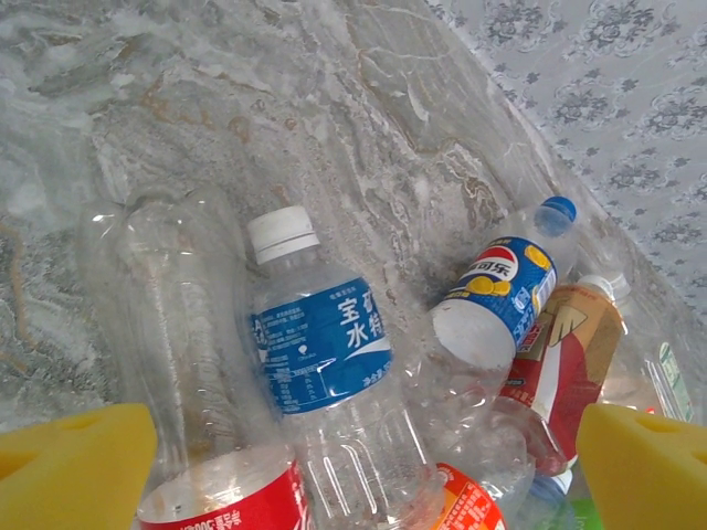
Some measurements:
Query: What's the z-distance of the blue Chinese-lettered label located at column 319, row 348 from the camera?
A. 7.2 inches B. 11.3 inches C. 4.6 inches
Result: A
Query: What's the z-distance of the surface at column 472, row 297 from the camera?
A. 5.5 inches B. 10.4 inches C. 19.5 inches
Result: B
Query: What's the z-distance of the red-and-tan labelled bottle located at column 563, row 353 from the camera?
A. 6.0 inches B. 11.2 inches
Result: B
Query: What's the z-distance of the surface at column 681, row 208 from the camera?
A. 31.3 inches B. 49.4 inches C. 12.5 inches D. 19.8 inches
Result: D
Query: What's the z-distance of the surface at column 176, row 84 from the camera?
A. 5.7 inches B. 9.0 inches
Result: B
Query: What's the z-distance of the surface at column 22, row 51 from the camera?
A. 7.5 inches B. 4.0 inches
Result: A
